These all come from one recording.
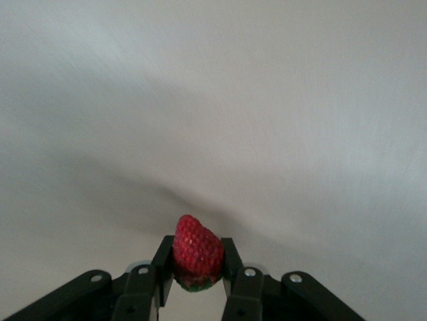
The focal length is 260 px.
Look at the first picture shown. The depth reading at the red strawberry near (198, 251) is 13.1 cm.
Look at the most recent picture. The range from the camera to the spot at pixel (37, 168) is 18.4 cm.
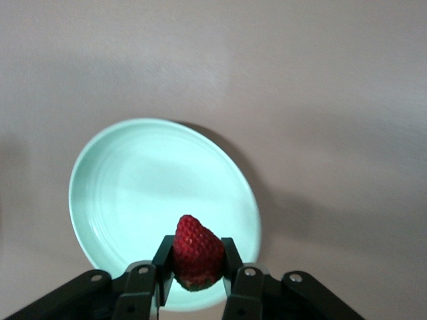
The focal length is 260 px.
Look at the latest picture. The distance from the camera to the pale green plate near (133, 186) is 26.9 cm.
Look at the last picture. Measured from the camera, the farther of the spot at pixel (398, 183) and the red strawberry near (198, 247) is the spot at pixel (398, 183).
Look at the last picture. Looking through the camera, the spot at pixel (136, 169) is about 26.4 cm away.
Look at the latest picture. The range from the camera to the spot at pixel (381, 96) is 20.4 cm.
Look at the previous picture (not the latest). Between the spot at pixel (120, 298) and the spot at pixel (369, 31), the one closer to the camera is the spot at pixel (120, 298).
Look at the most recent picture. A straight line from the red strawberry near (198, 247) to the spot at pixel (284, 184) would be 12.8 cm long.
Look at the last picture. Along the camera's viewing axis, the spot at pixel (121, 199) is 27.7 cm out.
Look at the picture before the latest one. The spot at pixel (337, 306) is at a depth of 9.5 cm.
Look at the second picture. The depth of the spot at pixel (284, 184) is 23.7 cm.
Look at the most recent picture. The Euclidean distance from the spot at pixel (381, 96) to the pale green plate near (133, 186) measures 23.9 cm.
